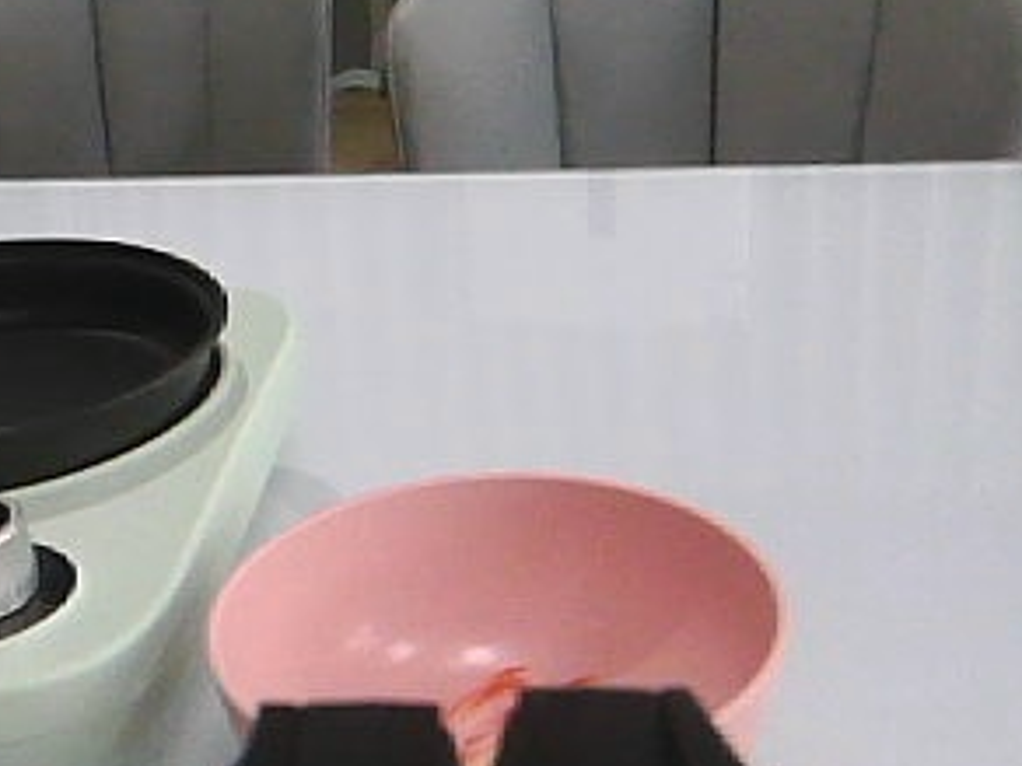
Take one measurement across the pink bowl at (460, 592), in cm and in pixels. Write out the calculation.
Real size ≈ 13.2 cm
Edges: (216, 666), (774, 585)
Apparent size = √((774 − 216)² + (666 − 585)²) = 564 px
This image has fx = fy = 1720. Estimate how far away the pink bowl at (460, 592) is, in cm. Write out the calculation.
Depth = focal length × real size ÷ apparent size = 1720 × 13.2 ÷ 564 = 40.3 cm
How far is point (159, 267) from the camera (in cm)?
57.3
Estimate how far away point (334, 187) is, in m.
0.91
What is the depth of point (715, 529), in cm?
42.8
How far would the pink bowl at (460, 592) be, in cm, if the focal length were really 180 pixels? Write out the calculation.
Depth = focal length × real size ÷ apparent size = 180 × 13.2 ÷ 564 = 4.2 cm
